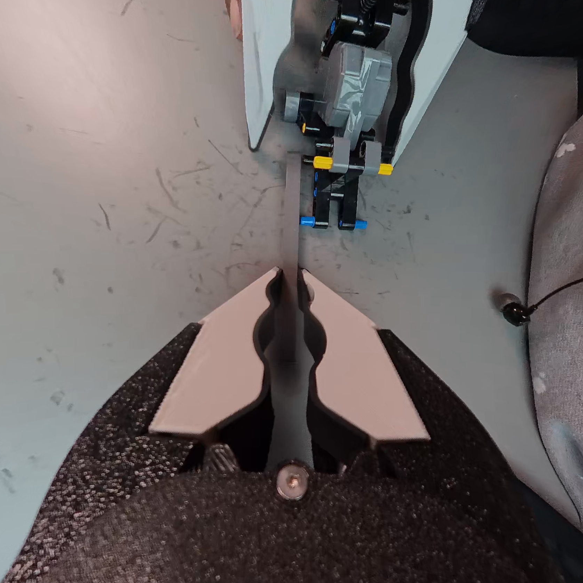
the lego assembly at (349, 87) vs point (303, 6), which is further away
Point (303, 6)

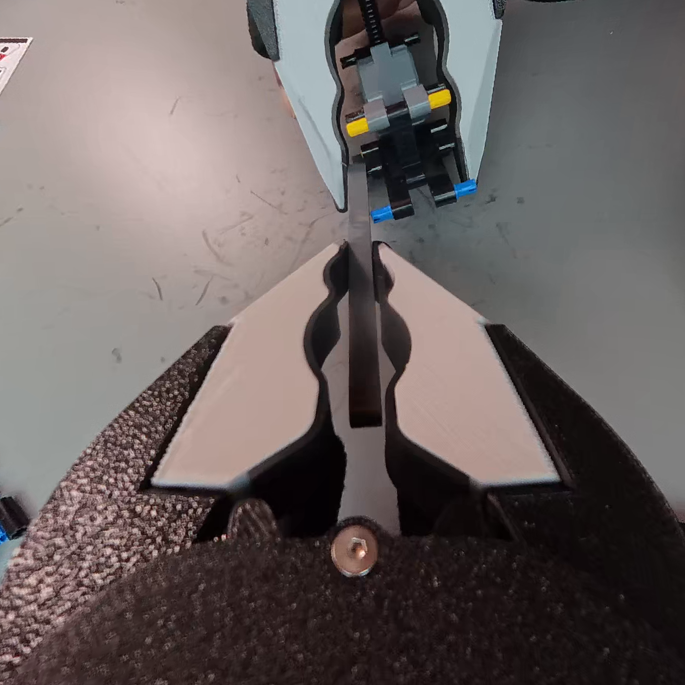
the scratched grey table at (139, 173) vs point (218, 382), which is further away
The scratched grey table at (139, 173)

